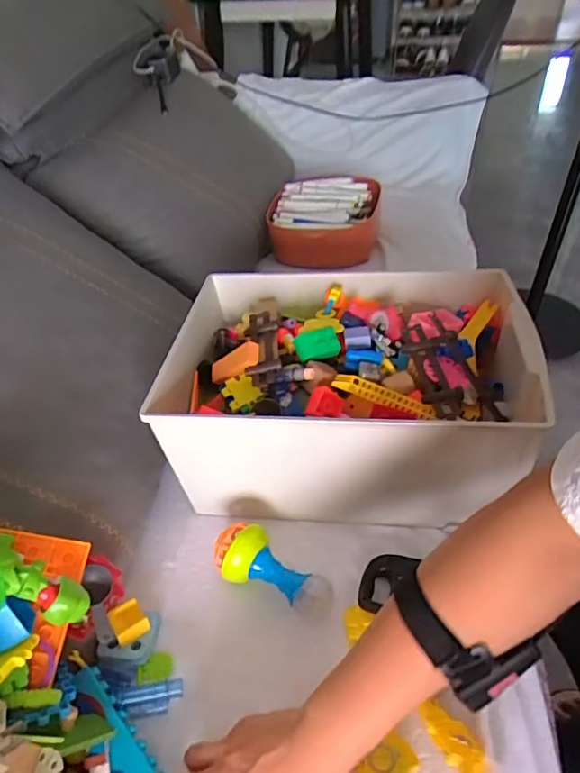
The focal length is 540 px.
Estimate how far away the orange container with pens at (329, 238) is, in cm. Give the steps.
Edges: (266, 223), (379, 223)
Actual size ≈ 24.0 cm
Apparent size = 379 - 266 = 113 px
Depth = focal length · actual size / apparent size = 540 · 24.0 / 113 = 114.7 cm
